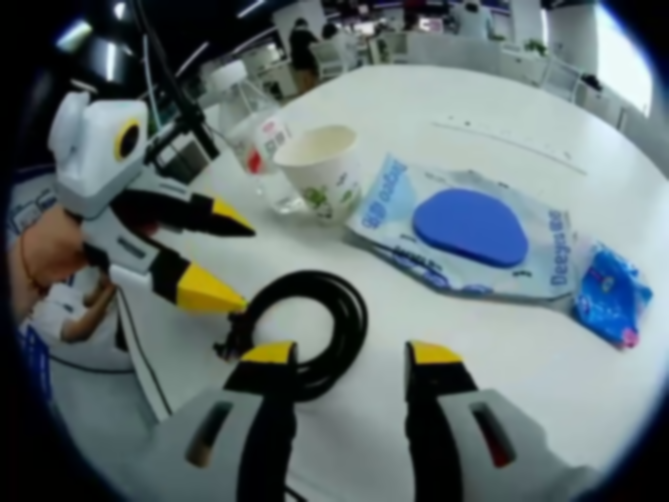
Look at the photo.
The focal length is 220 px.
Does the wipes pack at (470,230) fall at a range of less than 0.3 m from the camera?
Yes
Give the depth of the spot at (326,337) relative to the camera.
Approximately 0.156 m
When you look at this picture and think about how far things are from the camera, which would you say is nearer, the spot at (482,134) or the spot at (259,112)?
The spot at (259,112)
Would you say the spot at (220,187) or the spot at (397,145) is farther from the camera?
The spot at (220,187)
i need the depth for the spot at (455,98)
Approximately 0.367 m
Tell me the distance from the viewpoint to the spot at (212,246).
Approximately 0.250 m
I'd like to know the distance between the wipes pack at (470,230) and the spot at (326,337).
Approximately 0.147 m
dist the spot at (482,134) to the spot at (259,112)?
Approximately 0.314 m
